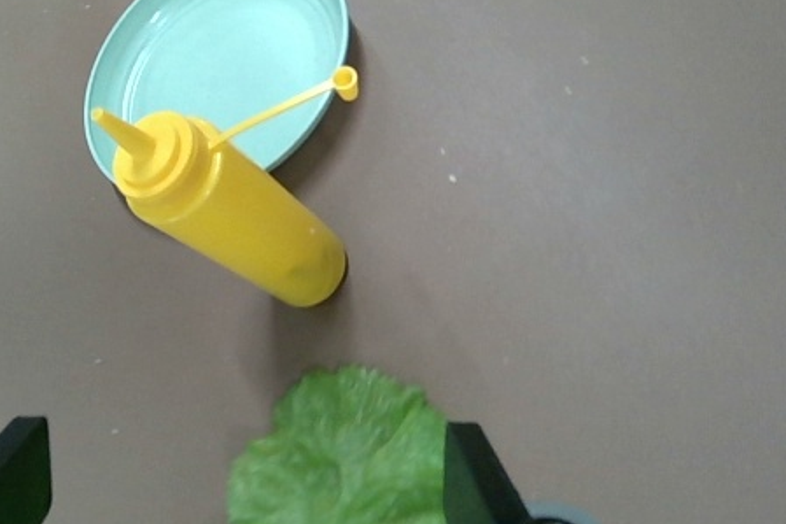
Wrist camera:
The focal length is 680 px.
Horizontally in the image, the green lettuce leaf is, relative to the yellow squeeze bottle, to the right.
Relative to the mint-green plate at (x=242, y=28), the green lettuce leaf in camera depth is closer.
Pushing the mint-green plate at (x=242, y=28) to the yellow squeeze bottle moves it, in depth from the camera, closer
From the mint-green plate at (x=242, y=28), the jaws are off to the right as seen in the photo.
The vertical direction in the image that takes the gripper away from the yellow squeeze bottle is down.
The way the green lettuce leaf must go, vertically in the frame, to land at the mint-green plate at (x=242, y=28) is up.
